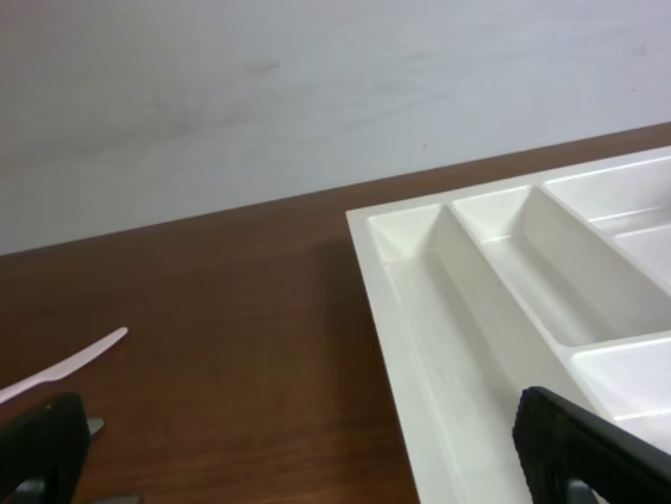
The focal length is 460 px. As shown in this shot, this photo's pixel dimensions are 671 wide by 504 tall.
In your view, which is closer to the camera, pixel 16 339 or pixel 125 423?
pixel 125 423

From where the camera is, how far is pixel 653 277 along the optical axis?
0.948ft

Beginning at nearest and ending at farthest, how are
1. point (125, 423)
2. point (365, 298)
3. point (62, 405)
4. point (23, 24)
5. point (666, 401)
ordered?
point (62, 405)
point (666, 401)
point (125, 423)
point (365, 298)
point (23, 24)

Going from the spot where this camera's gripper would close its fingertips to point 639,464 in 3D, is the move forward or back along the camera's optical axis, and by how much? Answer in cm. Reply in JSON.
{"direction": "back", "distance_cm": 2.9}

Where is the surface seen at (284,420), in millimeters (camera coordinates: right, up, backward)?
(-34, -113, -301)

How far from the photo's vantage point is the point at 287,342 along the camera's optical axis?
368 millimetres

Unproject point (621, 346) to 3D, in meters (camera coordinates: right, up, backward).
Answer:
(0.152, -0.050, -0.250)

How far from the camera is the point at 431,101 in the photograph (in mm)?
574

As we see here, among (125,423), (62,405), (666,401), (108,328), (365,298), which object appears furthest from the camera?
(108,328)

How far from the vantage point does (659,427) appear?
260mm

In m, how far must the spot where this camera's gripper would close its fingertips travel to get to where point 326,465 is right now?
0.197

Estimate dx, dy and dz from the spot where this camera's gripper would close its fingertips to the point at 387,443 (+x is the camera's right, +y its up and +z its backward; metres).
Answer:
(0.038, -0.081, -0.180)

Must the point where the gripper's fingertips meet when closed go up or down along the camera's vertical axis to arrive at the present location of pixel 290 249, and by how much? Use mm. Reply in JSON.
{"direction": "up", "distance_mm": 36}

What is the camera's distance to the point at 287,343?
0.366 meters

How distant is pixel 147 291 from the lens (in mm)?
473

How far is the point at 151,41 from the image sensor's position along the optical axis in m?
0.517

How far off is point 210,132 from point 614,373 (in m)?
0.494

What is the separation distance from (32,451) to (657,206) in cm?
51.0

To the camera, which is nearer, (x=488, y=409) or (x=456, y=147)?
(x=488, y=409)

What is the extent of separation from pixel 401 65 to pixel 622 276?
0.356 m

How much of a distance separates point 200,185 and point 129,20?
210 millimetres

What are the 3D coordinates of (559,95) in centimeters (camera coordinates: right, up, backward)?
(27.9, 19.4, -58.2)

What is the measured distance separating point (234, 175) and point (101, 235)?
0.706ft

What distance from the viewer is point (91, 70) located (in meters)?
0.526

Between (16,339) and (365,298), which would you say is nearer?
(365,298)

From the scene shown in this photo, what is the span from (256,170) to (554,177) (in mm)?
351

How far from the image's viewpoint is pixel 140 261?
1.766ft
